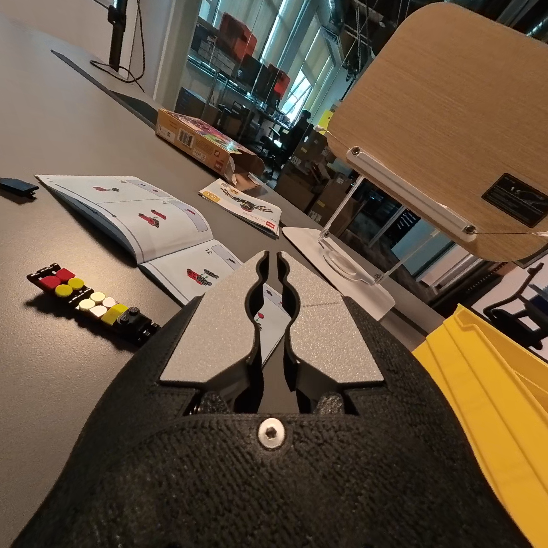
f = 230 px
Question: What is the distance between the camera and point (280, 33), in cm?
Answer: It's about 454.7 cm away.

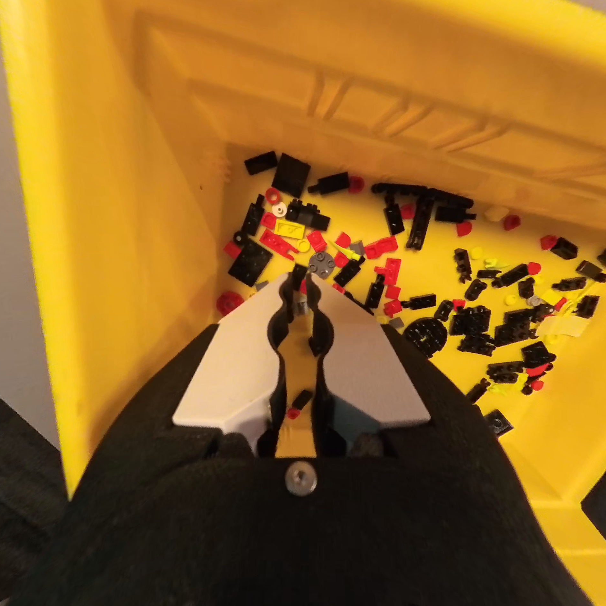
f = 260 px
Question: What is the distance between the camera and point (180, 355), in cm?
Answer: It's about 8.2 cm away.

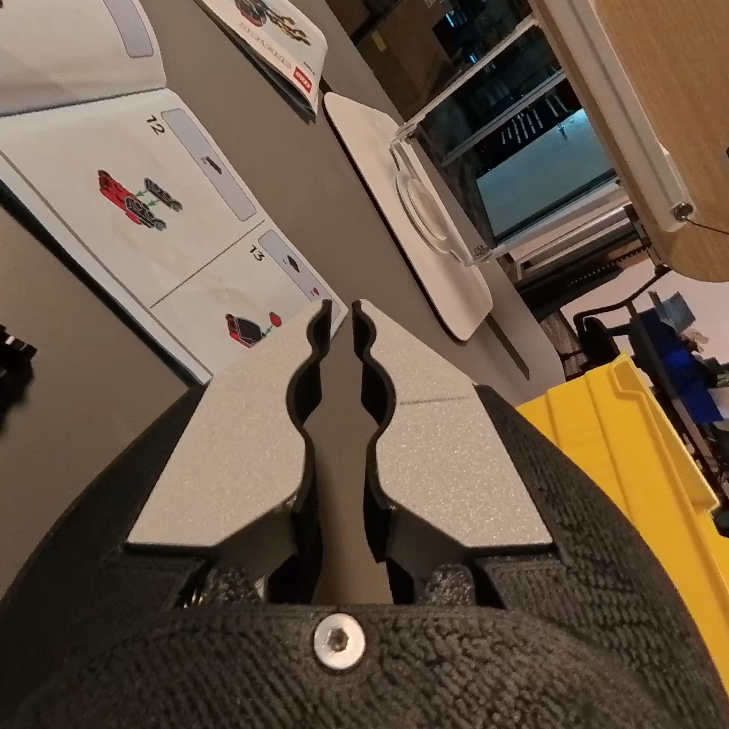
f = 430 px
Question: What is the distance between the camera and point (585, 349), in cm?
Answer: It's about 304.3 cm away.

